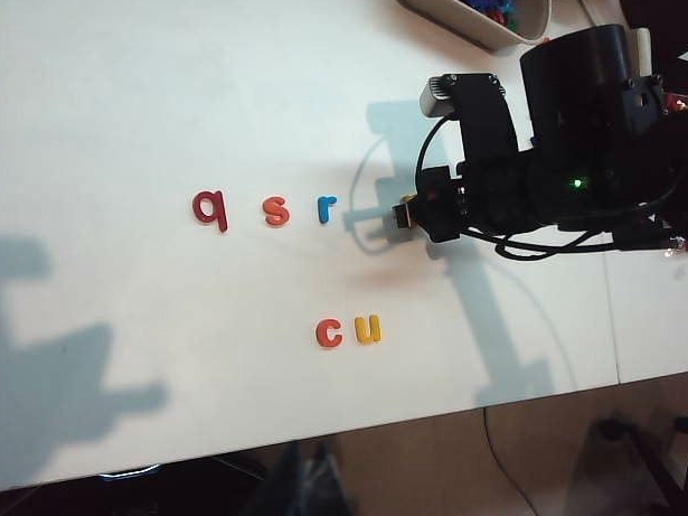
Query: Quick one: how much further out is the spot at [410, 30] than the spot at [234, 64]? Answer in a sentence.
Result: Compared with the spot at [234, 64], the spot at [410, 30] is farther from the lens by 0.093 metres.
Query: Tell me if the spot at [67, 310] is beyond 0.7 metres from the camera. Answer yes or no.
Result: No
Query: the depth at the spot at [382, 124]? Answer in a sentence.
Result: From the lens, the spot at [382, 124] is about 0.489 metres away.
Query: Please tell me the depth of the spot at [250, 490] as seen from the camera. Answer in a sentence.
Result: The spot at [250, 490] lies at roughly 1.122 metres from the camera.
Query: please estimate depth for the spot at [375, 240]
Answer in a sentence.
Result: Relative to the camera, the spot at [375, 240] sits at a depth of 0.466 metres.
